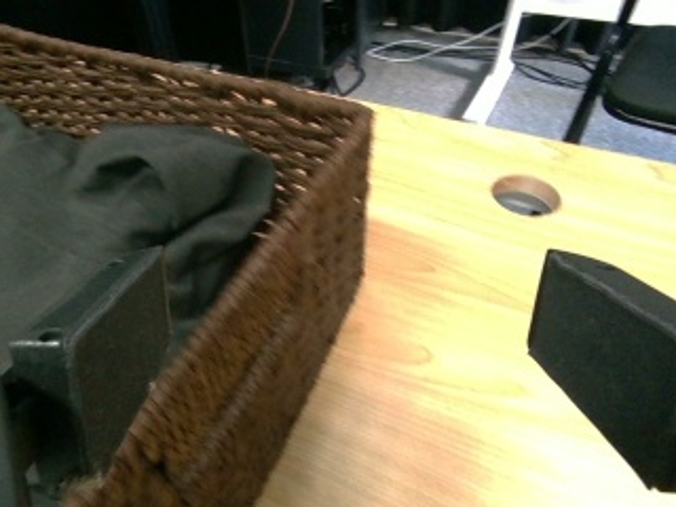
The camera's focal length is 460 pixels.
Comparing the surface at (655, 104) with the bare table seen at (448, 317), the nearer to the camera is the bare table seen at (448, 317).
Weighing the surface at (60, 470) against the surface at (419, 22) for camera distance, the nearer is the surface at (60, 470).
Of the surface at (286, 472) and the surface at (134, 138), the one sitting further away is the surface at (134, 138).
The surface at (596, 345) has a depth from the camera of 83 millimeters.
